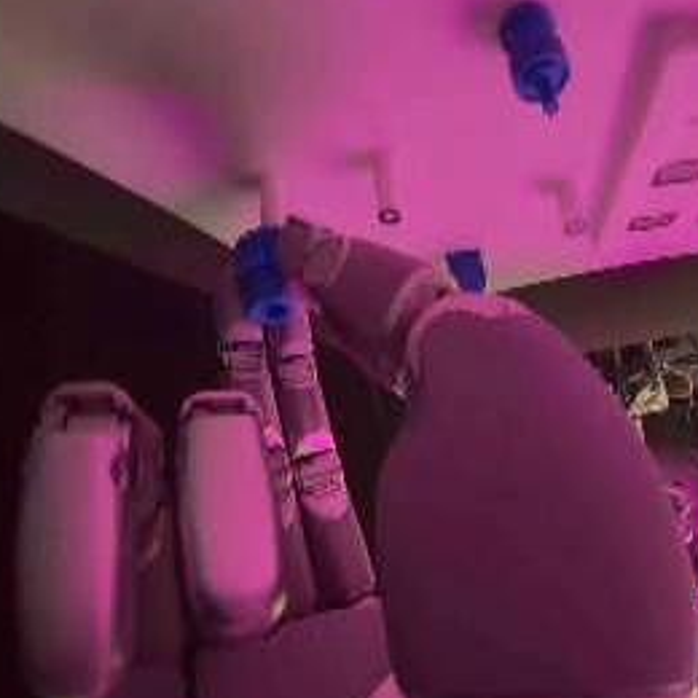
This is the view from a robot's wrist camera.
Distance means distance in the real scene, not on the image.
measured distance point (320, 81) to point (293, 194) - 1.8 in
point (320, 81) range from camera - 3.4 in
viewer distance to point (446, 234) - 6.4 in
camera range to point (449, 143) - 4.3 in
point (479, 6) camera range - 2.6 in
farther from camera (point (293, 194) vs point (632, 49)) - Point (293, 194)
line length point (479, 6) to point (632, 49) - 1.9 in
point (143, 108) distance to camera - 3.2 in
